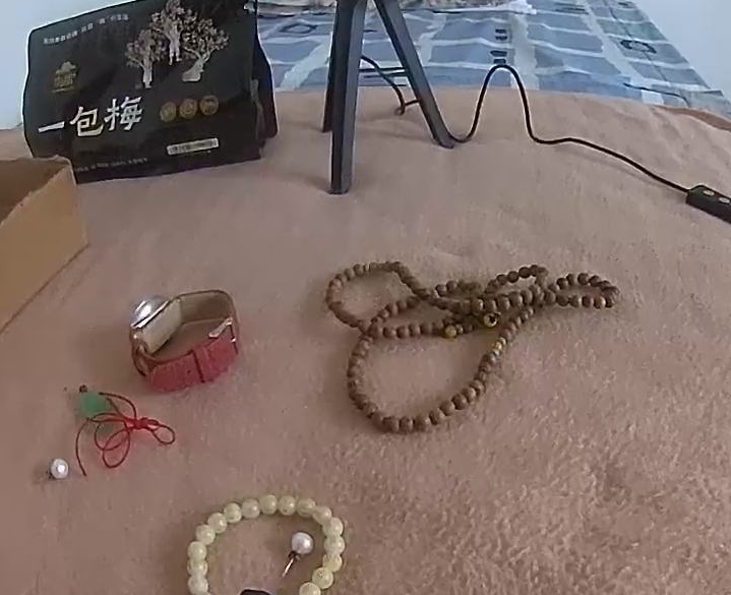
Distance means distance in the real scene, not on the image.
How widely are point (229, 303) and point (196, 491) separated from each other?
0.344 ft

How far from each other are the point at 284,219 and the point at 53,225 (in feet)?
0.537

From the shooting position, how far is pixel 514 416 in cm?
25.9

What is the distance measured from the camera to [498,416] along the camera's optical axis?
0.260 m

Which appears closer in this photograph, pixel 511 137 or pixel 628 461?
pixel 628 461

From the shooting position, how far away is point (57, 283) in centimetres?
39.4

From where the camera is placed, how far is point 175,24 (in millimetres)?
481

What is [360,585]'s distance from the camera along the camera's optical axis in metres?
0.204

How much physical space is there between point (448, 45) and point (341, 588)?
0.846 m

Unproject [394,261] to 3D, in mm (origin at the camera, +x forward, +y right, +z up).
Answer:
(364, 17, 21)

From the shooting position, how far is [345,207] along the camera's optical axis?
0.430m

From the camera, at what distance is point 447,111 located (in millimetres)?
576

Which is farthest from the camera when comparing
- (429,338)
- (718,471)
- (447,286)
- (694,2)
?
(694,2)

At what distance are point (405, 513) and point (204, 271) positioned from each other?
0.708 feet

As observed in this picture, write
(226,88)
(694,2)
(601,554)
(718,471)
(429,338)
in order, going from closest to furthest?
(601,554), (718,471), (429,338), (226,88), (694,2)

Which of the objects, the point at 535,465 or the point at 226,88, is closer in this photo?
the point at 535,465

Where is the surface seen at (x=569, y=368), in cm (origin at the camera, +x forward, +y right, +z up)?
(28.0, 9.5, -3.3)

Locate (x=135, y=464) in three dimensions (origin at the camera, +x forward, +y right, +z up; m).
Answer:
(0.259, -0.106, -0.067)

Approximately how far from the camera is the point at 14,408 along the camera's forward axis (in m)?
0.298

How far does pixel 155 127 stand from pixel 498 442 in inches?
16.15

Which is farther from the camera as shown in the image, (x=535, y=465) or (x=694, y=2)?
(x=694, y=2)

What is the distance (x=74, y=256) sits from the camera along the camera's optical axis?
0.420 meters

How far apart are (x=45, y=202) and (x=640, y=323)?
1.232ft
